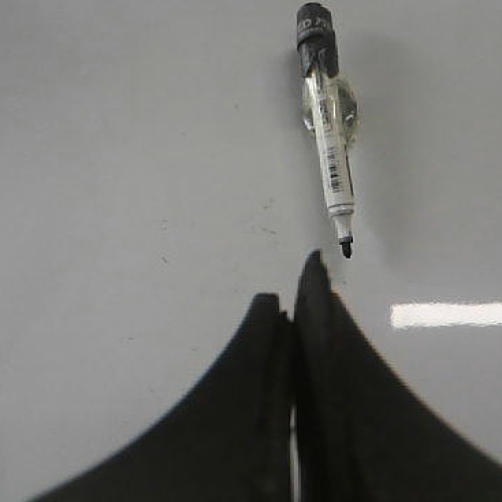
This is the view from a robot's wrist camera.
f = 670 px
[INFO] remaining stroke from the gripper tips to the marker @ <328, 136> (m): 0.236
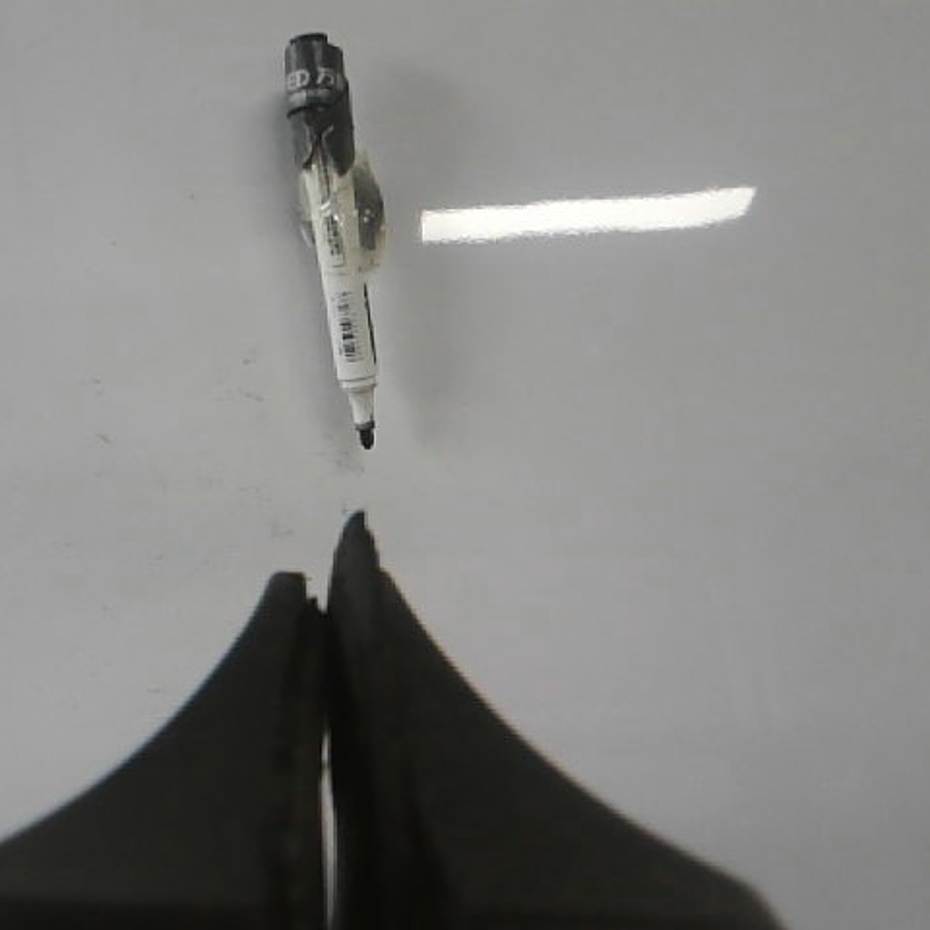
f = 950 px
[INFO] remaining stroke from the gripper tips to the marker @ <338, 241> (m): 0.221
